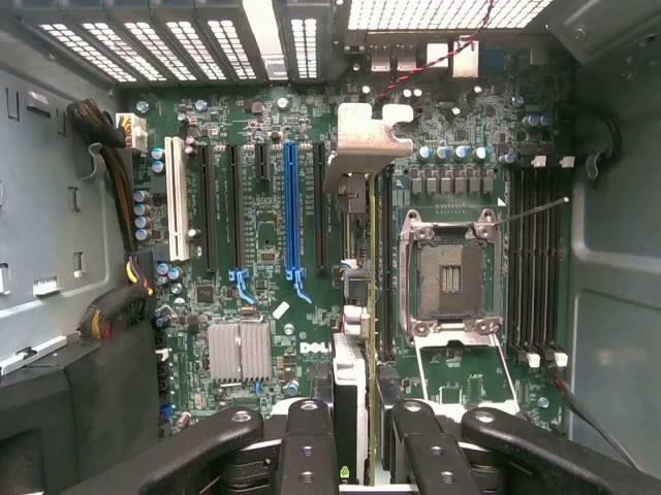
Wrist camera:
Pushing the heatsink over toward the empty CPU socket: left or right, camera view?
right

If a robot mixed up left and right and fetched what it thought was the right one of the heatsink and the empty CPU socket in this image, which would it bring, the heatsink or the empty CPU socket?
the heatsink

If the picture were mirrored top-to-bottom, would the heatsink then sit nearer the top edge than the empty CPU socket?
yes

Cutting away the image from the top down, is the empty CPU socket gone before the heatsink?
yes

